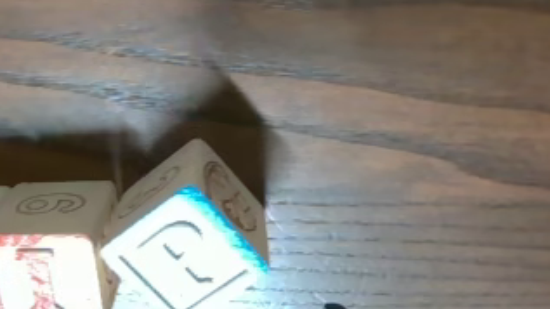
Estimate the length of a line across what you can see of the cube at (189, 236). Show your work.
Actual size ≈ 3.6 cm
Endpoints: (140, 281), (244, 187)
Apparent size = √((244 − 140)² + (281 − 187)²) = 140 px
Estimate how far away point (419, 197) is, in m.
0.155
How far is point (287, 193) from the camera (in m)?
0.158
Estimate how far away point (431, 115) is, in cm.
14.6
